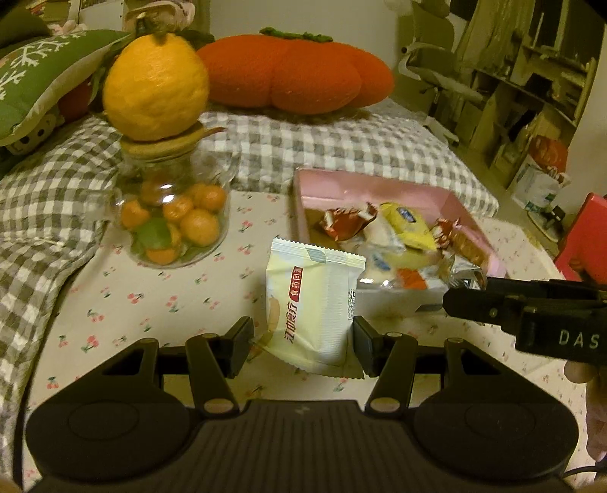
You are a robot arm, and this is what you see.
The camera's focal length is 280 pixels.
does the camera sit more than 4.5 inches from the spot at (256,288)
Return JSON.
Answer:
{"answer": true}
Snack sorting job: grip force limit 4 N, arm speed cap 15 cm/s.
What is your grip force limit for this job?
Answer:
4 N
Q: distance between the spot at (189,333) and the spot at (296,284)? Give it in inches. Return JSON.
Answer:
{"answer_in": 4.8}
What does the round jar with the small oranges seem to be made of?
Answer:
It seems to be made of clear glass.
Please give distance of the spot at (328,134) from the bed at (152,303). Give it in inches. Return JSON.
Answer:
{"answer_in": 12.9}
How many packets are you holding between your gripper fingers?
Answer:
Just one.
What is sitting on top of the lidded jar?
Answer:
A large, bumpy orange-yellow fruit is sitting on top of the jar.
